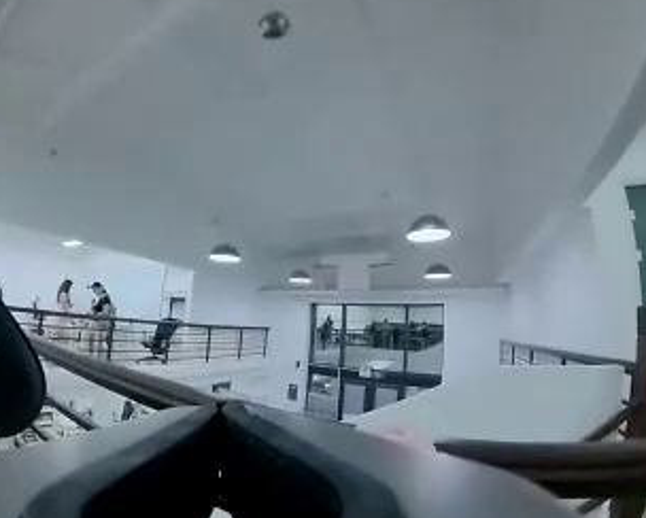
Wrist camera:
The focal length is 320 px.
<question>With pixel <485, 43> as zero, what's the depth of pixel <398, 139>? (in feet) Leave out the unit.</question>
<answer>4.5</answer>
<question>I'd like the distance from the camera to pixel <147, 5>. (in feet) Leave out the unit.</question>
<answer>6.1</answer>
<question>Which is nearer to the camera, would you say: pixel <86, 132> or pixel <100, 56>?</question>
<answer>pixel <100, 56></answer>
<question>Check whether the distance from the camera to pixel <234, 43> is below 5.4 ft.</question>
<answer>Nope</answer>
